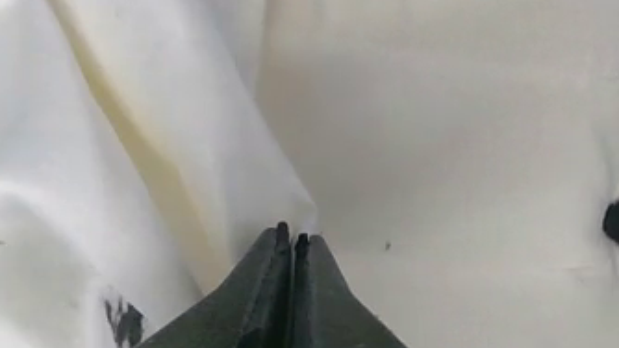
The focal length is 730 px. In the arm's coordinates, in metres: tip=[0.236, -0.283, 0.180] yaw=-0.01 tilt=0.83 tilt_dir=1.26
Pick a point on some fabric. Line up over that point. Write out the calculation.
Fabric: at (86, 17)
Going straight down, the gripper lands at: (255, 217)
Error right in the image ~ -0.040 m
Error up in the image ~ 0.050 m
Image right, in the arm's axes = (cos(yaw), sin(yaw)) = (cos(-0.01), sin(-0.01)) = (1.000, -0.010)
Image up, in the arm's axes = (-sin(yaw), cos(yaw)) = (0.010, 1.000)
Move = error right * image right + error up * image up = -0.040 * (1.000, -0.010) + 0.050 * (0.010, 1.000) = (-0.040, 0.050) m
Target = tip + move = (0.236, -0.283) + (-0.040, 0.050) = (0.196, -0.233) m
Distance to move = sqrt((-0.040)**2 + 0.050**2) = 0.064 m
Lined up before the move (within 0.02 m)? 0.064 >= 0.02, so no
